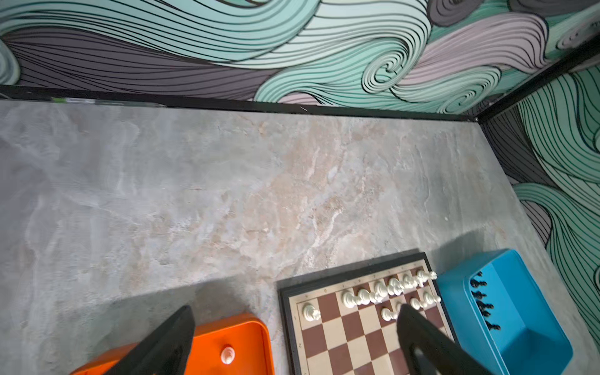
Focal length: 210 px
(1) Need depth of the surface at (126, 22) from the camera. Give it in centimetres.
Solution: 28 centimetres.
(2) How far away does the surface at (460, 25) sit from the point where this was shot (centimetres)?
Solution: 40 centimetres.
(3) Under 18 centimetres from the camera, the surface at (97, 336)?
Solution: Nope.
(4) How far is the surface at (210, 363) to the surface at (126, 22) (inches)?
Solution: 16 inches.
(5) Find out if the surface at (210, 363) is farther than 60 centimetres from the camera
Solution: Nope.
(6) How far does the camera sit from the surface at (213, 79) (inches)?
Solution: 15 inches.
